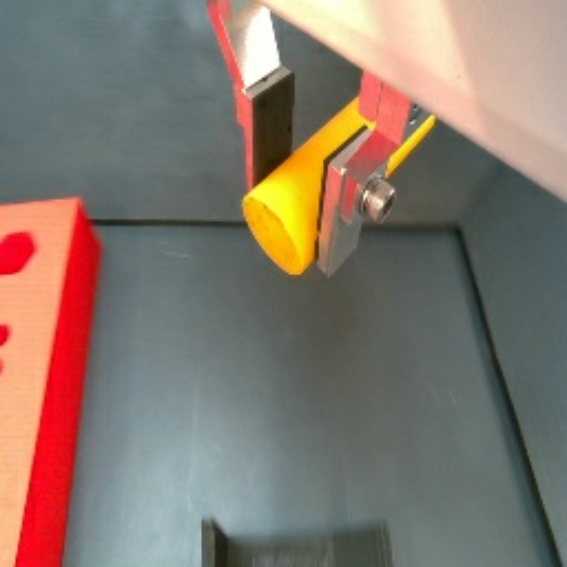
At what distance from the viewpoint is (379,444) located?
26.3cm

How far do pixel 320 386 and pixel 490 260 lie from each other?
180 mm

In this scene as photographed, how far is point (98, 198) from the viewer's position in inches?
13.40

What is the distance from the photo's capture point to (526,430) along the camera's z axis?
10.11 inches

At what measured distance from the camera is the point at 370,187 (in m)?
0.11

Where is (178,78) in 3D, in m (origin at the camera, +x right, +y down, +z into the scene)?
(-0.090, -0.143, 0.316)

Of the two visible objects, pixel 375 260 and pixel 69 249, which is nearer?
pixel 69 249

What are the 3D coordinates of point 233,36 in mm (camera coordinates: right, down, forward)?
(-15, -65, 120)

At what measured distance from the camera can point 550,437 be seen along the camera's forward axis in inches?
9.69

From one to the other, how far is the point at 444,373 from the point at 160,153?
0.968 ft

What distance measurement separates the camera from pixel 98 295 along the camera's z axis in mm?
314

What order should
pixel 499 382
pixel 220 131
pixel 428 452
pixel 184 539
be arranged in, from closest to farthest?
pixel 184 539 → pixel 428 452 → pixel 499 382 → pixel 220 131

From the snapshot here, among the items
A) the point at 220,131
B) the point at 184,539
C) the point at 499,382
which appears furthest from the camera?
the point at 220,131

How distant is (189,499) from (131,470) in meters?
0.05

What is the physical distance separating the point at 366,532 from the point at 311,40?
0.30m

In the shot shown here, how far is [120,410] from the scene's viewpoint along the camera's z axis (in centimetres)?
27.1

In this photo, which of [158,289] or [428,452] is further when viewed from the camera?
[158,289]

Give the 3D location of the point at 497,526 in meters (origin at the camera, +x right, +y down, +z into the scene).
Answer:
(0.155, 0.126, 0.241)

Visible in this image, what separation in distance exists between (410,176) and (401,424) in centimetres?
17.5

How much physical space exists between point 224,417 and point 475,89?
0.24 m

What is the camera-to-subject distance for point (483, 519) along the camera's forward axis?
243mm

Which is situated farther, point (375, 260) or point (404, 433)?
point (375, 260)

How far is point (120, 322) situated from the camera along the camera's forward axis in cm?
30.4
